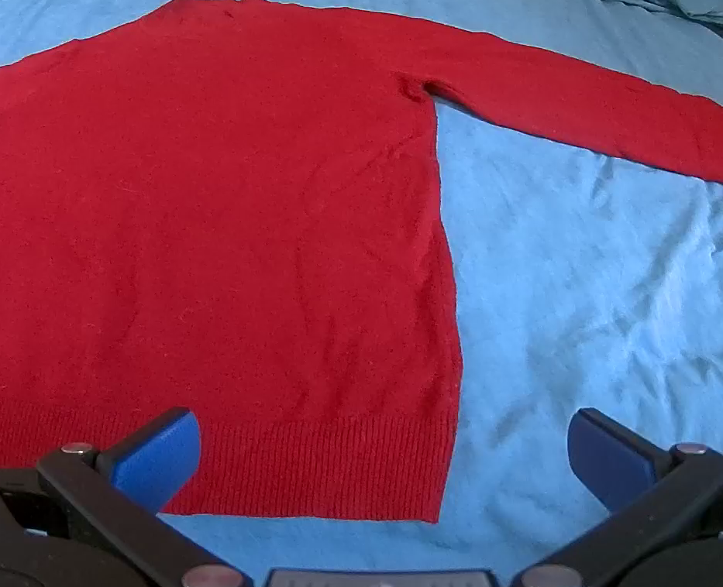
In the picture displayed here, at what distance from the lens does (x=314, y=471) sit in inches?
10.38

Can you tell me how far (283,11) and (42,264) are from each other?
15.01 inches

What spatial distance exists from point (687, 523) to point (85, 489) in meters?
0.09

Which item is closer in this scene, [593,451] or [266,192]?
[593,451]

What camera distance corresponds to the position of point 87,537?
0.07 metres

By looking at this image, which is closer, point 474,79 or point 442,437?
point 442,437

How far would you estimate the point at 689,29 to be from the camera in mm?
554

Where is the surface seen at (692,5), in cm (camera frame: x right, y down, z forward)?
(38.7, -34.1, 53.8)

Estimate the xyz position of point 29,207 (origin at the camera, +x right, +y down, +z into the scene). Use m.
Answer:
(-0.253, -0.065, 0.386)

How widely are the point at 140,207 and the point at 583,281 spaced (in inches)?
11.60

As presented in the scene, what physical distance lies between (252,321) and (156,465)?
211mm

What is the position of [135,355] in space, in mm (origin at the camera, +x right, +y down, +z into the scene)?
(-126, 34, 303)

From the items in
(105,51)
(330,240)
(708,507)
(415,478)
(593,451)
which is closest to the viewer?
(708,507)

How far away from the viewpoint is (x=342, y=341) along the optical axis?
304 millimetres

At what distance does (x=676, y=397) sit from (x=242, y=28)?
515 mm

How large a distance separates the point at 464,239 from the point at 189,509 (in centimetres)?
22.5

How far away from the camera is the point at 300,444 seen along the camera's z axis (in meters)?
0.27

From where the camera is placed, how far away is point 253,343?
1.005ft

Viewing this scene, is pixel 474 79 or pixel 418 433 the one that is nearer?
pixel 418 433

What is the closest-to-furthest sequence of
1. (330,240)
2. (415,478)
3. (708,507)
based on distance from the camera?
(708,507) < (415,478) < (330,240)

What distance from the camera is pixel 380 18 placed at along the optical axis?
0.55m

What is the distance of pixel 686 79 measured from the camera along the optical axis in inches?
19.22

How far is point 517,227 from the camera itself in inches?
14.26
